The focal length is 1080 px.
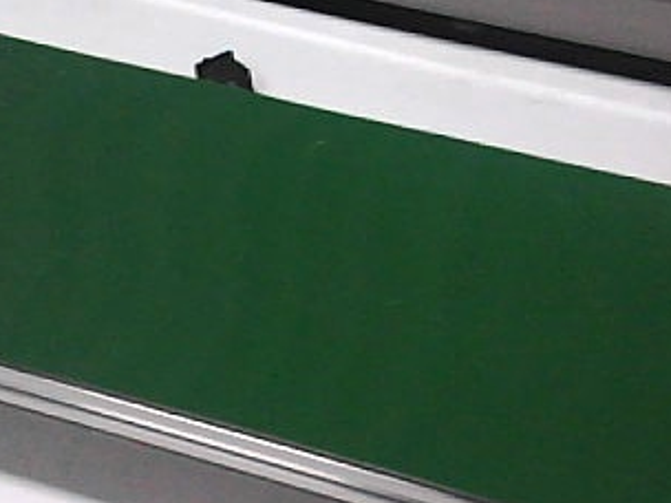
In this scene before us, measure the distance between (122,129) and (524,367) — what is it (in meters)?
0.17

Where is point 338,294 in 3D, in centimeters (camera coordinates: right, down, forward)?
(0.1, 1.4, 35.6)

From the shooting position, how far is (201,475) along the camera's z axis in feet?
1.28

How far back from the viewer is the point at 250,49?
562 mm

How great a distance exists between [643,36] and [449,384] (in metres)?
0.28

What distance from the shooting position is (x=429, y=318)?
350 mm

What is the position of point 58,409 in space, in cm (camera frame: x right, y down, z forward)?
(-8.7, 4.9, 33.8)

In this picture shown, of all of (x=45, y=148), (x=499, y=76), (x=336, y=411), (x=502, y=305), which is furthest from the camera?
(x=499, y=76)

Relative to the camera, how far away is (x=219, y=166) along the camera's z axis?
0.40 meters

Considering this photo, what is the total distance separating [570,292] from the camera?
1.178 feet

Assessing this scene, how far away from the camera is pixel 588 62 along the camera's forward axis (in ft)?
1.83

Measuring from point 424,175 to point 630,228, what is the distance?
74 mm

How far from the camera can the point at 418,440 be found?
1.046 ft

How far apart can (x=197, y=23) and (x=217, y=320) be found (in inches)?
10.67

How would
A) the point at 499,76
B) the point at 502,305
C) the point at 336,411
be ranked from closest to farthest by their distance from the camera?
the point at 336,411
the point at 502,305
the point at 499,76

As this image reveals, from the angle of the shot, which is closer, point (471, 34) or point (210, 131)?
point (210, 131)

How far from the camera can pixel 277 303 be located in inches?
13.89

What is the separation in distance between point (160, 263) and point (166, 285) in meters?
0.01

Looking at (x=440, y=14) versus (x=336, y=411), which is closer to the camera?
(x=336, y=411)

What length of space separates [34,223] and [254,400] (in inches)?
4.27

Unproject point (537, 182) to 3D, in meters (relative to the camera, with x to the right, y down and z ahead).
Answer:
(0.072, -0.025, 0.393)

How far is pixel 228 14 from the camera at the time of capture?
0.58 m
